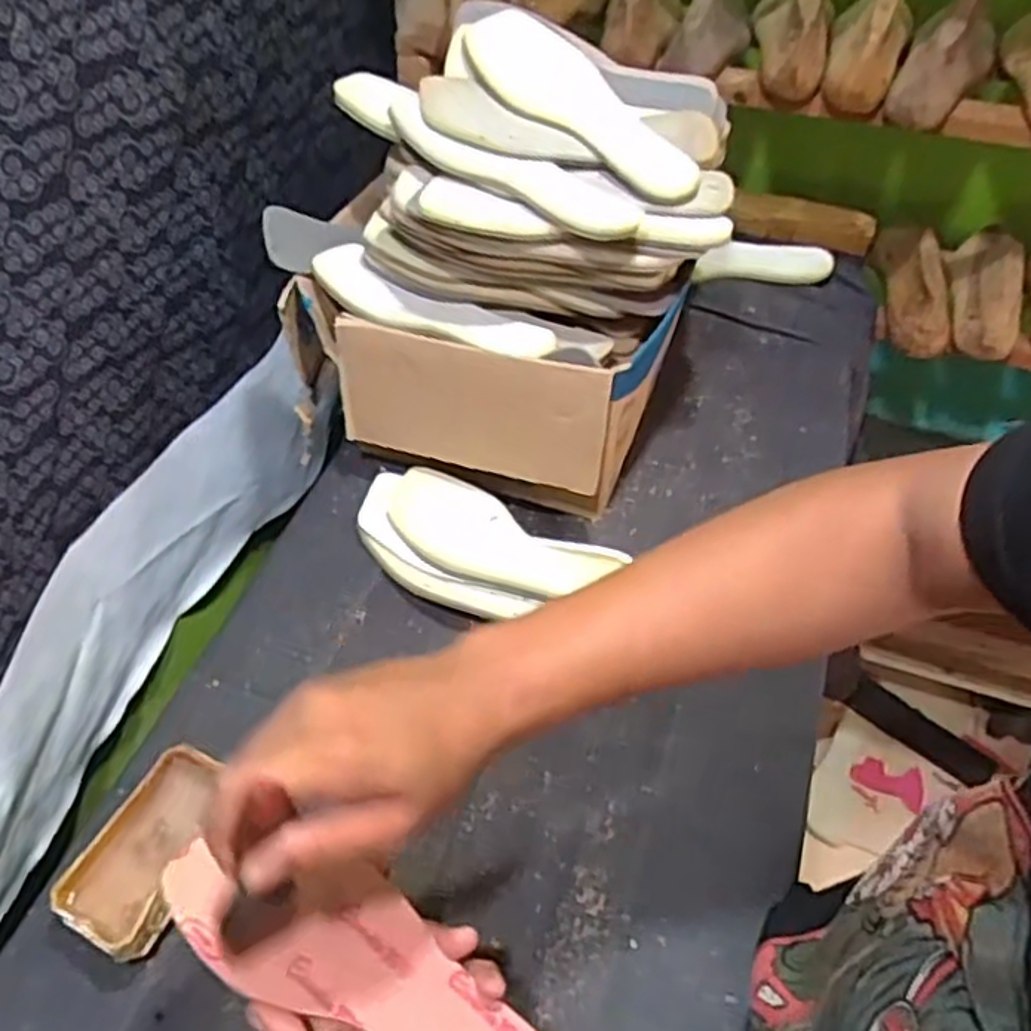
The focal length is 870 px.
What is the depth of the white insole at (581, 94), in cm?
72.7
